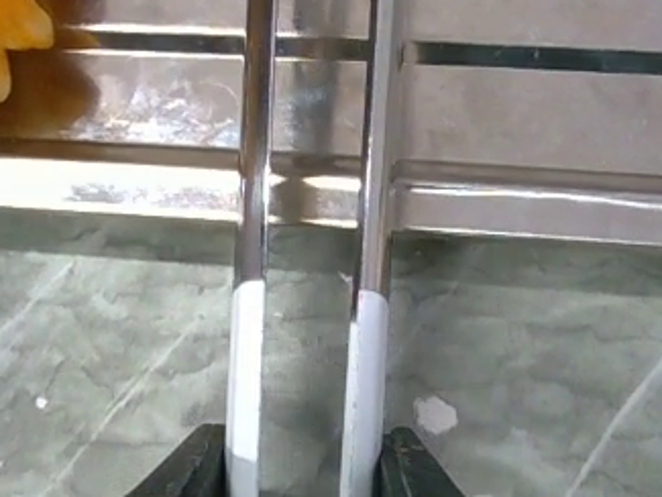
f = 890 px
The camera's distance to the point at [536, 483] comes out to 15.4 cm.
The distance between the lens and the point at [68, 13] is 19.6 cm.
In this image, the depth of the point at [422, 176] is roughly 17.4 cm.
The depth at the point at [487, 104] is 17.9 cm.
